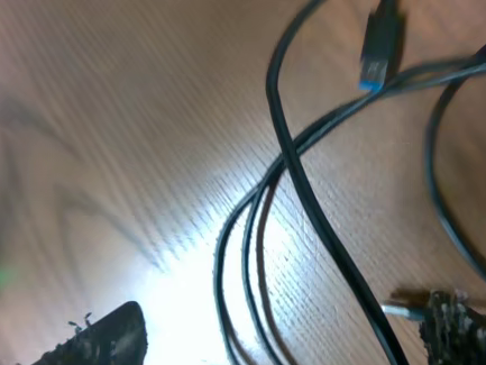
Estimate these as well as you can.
Tell me the horizontal and vertical moves to align the end effector with the small plug located at (382, 52).
Answer: Needs 5.5 cm right and 6.3 cm up to point at the small plug located at (382, 52).
Teleop check — nudging the hand 6.7 cm forward, would it still be short of the small plug located at (382, 52)? Write 1 for yes and 0 for no.
Answer: 1
